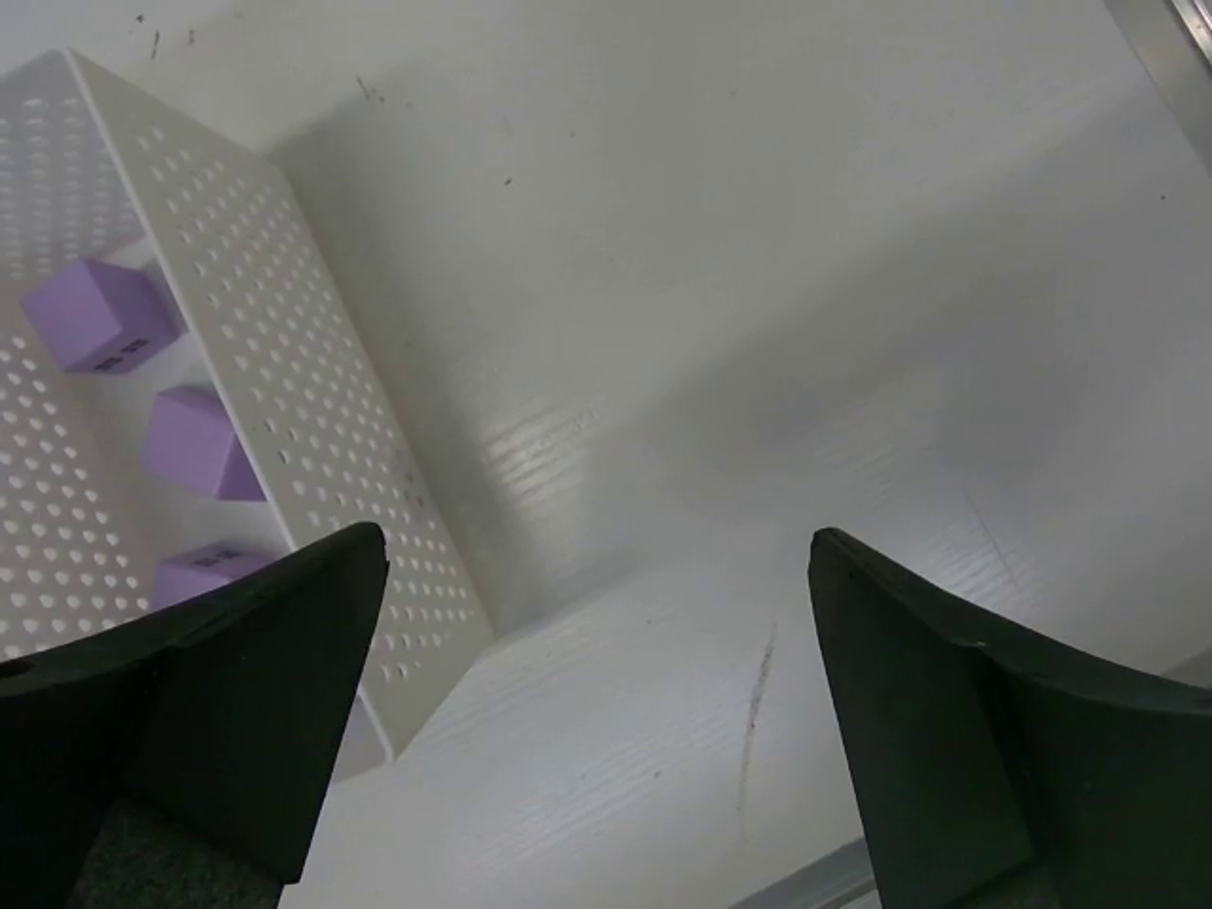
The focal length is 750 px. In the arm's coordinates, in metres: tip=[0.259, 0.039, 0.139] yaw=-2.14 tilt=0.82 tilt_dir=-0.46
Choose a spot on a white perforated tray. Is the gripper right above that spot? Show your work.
White perforated tray: pixel (317, 440)
Spot straight below the gripper: (651, 483)
Offset right in the picture ≈ -0.093 m
Offset up in the picture ≈ 0.018 m
Picture right, in the arm's axes = (cos(yaw), sin(yaw)) = (cos(-2.14), sin(-2.14)) = (-0.539, -0.842)
Picture up, in the arm's axes = (-sin(yaw), cos(yaw)) = (0.842, -0.539)
Move = offset right × picture right + offset up × picture up = -0.093 × (-0.539, -0.842) + 0.018 × (0.842, -0.539) = (0.065, 0.069) m
Target = tip + move = (0.259, 0.039) + (0.065, 0.069) = (0.324, 0.108) m
Length of the move = √(0.065² + 0.069²) = 0.095 m
Lined up (within 0.02 m)? 0.095 ≥ 0.02, so no
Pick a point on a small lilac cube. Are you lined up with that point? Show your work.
Small lilac cube: pixel (99, 313)
Spot straight below the gripper: (651, 483)
Offset right in the picture ≈ -0.190 m
Offset up in the picture ≈ 0.061 m
Picture right, in the arm's axes = (cos(yaw), sin(yaw)) = (cos(-2.14), sin(-2.14)) = (-0.539, -0.842)
Picture up, in the arm's axes = (-sin(yaw), cos(yaw)) = (0.842, -0.539)
Move = offset right × picture right + offset up × picture up = -0.190 × (-0.539, -0.842) + 0.061 × (0.842, -0.539) = (0.154, 0.127) m
Target = tip + move = (0.259, 0.039) + (0.154, 0.127) = (0.413, 0.166) m
Length of the move = √(0.154² + 0.127²) = 0.200 m
Lined up (within 0.02 m)? 0.200 ≥ 0.02, so no
